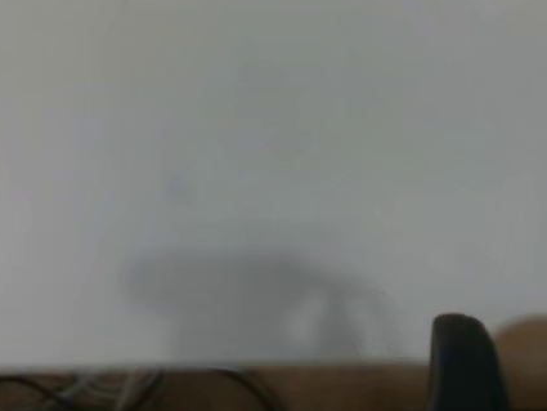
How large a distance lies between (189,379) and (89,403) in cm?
15.6

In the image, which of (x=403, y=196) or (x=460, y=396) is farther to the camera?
(x=403, y=196)

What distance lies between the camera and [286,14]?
0.478 m

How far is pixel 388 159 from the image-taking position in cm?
46.8

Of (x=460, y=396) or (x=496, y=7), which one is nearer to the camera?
(x=460, y=396)

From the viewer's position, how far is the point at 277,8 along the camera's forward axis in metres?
0.478

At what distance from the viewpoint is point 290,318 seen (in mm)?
463

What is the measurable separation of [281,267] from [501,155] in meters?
0.148

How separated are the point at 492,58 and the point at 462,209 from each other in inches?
3.71

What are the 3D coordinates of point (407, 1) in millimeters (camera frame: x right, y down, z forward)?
(82, -125, 476)

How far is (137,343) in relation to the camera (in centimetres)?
46.5

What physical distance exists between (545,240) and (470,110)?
3.53 inches

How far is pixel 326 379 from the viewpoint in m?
1.274

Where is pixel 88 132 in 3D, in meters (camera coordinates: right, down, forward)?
(-0.109, -0.044, 0.476)

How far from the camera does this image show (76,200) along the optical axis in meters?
0.473

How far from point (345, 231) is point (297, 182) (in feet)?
0.134

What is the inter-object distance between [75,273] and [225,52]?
158 millimetres

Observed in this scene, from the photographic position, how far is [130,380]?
126.5 centimetres

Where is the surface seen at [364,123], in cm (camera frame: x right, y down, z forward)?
(5.5, -5.0, 47.1)

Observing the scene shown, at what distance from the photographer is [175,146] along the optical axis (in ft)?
1.553
